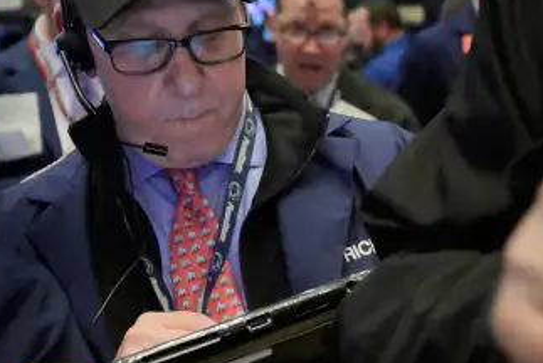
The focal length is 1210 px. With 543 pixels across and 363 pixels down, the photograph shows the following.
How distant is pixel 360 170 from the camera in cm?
181

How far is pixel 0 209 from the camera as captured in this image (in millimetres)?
1867

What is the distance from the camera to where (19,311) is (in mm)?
1312

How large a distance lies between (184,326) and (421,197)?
28.1 inches

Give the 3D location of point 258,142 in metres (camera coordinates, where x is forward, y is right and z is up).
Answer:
(1.83, -0.02, 0.06)

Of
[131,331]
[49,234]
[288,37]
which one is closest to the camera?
[131,331]

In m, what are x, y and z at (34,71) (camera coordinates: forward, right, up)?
(3.10, -0.61, 0.28)

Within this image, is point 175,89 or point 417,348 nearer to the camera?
point 417,348

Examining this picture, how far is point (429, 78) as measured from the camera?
165 inches

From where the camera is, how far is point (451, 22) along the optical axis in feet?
13.6

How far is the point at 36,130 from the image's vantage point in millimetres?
3003

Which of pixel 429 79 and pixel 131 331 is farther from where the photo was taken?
pixel 429 79

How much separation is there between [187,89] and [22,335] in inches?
21.7

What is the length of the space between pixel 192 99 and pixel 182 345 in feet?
1.89

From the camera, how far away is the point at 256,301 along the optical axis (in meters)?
1.69

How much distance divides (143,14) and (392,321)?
106cm

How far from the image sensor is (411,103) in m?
4.26

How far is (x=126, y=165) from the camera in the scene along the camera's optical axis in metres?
1.81

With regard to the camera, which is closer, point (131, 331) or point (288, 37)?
point (131, 331)

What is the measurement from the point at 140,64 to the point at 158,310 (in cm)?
36

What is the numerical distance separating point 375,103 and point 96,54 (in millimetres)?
1685

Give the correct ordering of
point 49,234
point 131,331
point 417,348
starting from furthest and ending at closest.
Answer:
point 49,234 → point 131,331 → point 417,348

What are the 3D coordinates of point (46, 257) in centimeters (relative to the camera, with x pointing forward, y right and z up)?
(176, -33, -11)
